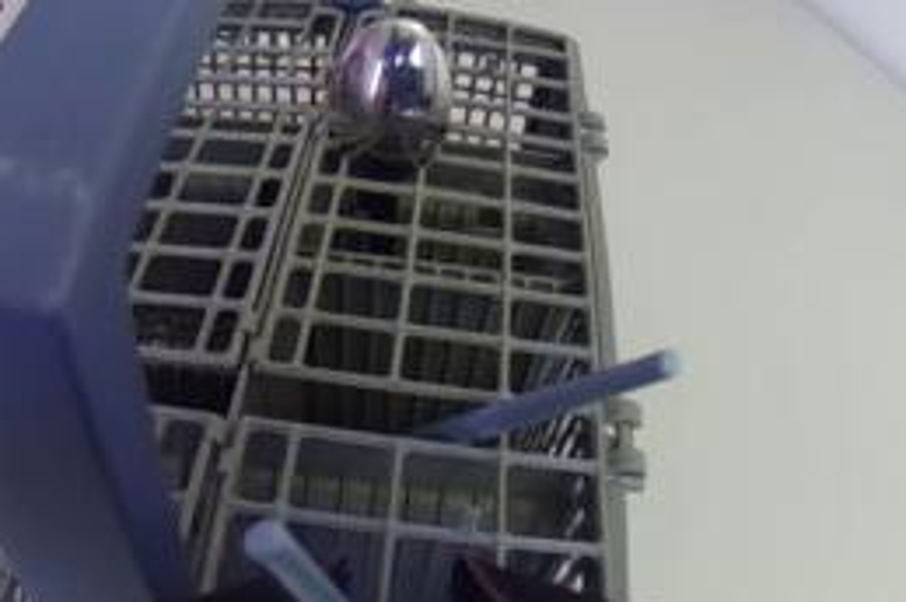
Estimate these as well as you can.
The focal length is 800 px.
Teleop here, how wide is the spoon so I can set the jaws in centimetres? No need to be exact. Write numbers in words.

Three centimetres

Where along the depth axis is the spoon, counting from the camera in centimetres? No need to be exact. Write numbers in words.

Eighteen centimetres

